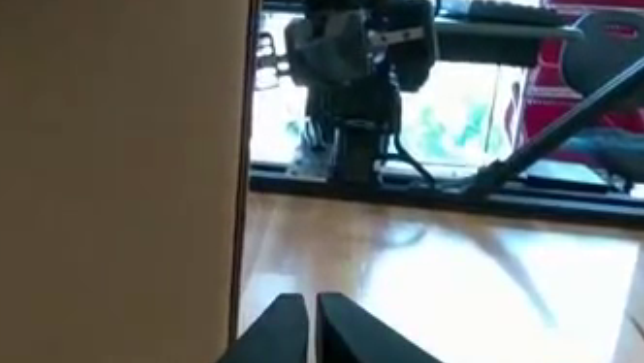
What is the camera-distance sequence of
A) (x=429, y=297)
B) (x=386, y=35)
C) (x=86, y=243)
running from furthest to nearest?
1. (x=386, y=35)
2. (x=429, y=297)
3. (x=86, y=243)

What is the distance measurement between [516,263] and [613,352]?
135 millimetres

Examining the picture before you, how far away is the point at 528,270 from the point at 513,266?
0.013 m

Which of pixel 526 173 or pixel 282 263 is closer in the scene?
pixel 282 263

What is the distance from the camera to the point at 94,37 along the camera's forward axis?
164 millimetres

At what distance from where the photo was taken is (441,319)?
1.521ft

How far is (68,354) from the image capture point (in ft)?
0.616

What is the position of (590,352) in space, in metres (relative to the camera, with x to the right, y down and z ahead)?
(0.182, 0.117, 0.442)

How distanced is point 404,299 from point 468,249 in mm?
129

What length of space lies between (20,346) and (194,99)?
95 millimetres

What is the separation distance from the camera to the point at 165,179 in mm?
178

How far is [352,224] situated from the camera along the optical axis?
0.617 metres

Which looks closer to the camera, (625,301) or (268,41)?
(625,301)

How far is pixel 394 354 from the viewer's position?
0.257 feet

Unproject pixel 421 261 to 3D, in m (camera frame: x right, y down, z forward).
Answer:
(0.085, 0.070, 0.555)

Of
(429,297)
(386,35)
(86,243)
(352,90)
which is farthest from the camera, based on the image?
(352,90)

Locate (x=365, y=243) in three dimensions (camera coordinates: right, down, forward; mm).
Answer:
(38, 57, 575)

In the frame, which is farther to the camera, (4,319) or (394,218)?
(394,218)

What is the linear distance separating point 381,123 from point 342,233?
6.67 inches

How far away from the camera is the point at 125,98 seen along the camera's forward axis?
170 mm

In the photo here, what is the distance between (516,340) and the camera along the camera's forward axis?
1.462 ft

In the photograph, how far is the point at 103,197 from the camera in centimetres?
17.6

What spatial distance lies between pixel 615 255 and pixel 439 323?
0.240m
